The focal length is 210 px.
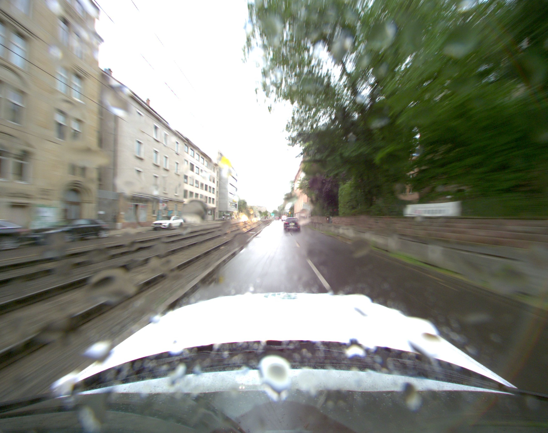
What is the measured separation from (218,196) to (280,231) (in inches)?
1866

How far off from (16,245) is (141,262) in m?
8.85

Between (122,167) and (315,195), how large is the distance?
25693 mm

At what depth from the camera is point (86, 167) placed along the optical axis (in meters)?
17.7

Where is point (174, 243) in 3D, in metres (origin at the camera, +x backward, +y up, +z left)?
(-11.17, -1.49, 5.62)

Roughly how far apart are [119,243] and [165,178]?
2233 centimetres

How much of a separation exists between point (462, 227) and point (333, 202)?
2160 cm

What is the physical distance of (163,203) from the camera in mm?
29003

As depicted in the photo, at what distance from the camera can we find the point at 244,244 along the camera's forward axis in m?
10.8

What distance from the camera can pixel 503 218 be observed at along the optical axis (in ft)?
18.6

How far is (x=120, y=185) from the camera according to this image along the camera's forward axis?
21.5 m

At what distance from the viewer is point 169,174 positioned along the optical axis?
102 ft

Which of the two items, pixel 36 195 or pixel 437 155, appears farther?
pixel 36 195

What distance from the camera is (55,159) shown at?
1509 cm

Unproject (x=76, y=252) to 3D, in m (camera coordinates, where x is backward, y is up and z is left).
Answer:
(-7.52, -1.35, 7.39)

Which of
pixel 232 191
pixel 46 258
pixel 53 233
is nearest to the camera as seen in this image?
pixel 46 258

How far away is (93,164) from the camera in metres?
18.2

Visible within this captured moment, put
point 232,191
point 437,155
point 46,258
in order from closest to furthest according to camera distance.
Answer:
1. point 46,258
2. point 437,155
3. point 232,191

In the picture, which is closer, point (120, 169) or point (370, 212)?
point (370, 212)

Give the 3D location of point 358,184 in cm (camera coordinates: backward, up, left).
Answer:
(-1765, 261, -694)

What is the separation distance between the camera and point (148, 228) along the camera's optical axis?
2411 centimetres

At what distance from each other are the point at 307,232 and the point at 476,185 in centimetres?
1264
